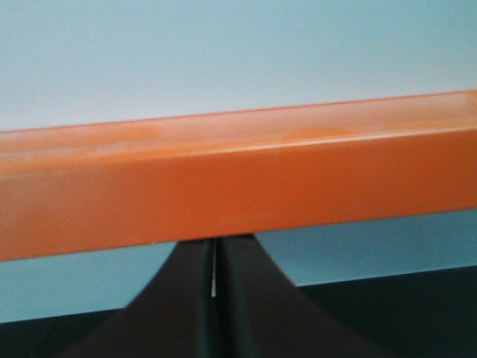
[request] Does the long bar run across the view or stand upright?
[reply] It runs across the view
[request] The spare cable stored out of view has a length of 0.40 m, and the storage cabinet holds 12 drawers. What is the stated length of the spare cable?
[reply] 0.40 m
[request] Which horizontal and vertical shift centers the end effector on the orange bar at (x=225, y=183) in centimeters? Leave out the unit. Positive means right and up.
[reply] 0.2, 2.4
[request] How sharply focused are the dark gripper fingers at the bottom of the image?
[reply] The dark gripper fingers appear blurred and out of focus.
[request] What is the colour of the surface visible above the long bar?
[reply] Pale blue
